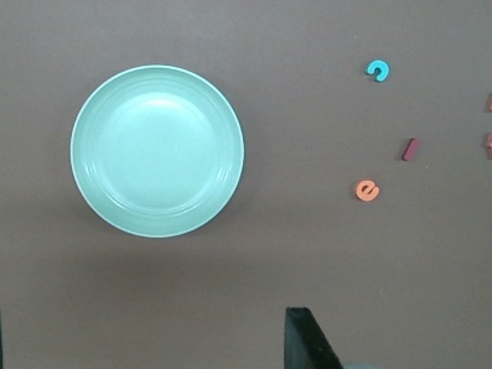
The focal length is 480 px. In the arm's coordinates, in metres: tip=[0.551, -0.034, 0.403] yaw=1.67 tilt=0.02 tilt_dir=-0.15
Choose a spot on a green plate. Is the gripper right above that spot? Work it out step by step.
Green plate: pixel (155, 150)
Going straight down, the gripper lands at: (168, 152)
Gap right in the image ≈ -0.015 m
Gap up in the image ≈ 0.002 m
Image right, in the arm's axes = (cos(yaw), sin(yaw)) = (cos(1.67), sin(1.67)) = (-0.099, 0.995)
Image up, in the arm's axes = (-sin(yaw), cos(yaw)) = (-0.995, -0.099)
Move = gap right · image right + gap up · image up = -0.015 · (-0.099, 0.995) + 0.002 · (-0.995, -0.099) = (-0.001, -0.015) m
New position = tip + move = (0.551, -0.034) + (-0.001, -0.015) = (0.550, -0.049) m
Length of the move = √((-0.001)² + (-0.015)²) = 0.015 m
Lined up (within 0.02 m)? 0.015 < 0.02, so yes
